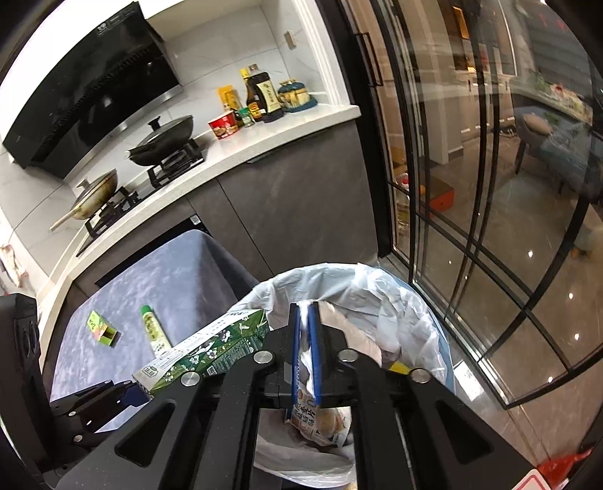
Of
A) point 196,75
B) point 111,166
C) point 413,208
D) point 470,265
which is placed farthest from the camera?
point 111,166

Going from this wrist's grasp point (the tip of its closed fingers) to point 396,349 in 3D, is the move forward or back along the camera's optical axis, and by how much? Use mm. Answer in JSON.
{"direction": "forward", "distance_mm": 166}

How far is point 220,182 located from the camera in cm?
68.6

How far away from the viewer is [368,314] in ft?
1.04

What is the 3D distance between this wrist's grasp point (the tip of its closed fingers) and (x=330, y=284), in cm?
16.7

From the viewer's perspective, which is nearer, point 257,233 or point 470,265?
point 470,265

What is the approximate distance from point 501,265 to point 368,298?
1.609 ft

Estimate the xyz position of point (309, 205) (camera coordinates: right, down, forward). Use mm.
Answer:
(25, -177, 851)

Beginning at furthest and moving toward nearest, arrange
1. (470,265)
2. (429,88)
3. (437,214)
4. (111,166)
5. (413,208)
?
(111,166) → (413,208) → (437,214) → (470,265) → (429,88)

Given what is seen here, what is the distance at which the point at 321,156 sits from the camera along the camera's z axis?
2.458 ft

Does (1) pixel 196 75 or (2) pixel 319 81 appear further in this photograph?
(1) pixel 196 75

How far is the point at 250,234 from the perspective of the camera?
83.9 cm

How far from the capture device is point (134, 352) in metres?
0.29

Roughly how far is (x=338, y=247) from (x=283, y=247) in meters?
0.26

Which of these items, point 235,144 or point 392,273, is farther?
point 392,273

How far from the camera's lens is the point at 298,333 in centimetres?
9.6

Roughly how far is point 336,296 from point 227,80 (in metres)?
1.19

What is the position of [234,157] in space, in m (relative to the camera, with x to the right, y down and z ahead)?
(-0.207, -0.289, 0.643)

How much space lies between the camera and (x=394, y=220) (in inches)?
41.60

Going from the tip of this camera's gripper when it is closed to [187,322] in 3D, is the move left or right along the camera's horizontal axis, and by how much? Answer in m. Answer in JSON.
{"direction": "left", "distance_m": 0.168}

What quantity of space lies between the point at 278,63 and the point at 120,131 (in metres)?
0.90

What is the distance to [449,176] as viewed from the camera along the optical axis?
20.84 inches

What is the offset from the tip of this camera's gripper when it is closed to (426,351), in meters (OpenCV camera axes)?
(0.114, 0.055, 0.053)

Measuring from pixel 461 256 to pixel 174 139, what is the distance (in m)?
1.10

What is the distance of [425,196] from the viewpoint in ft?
2.23

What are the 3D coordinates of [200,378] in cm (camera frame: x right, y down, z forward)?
(-3.4, 4.2, 6.4)

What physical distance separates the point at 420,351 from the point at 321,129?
696 mm
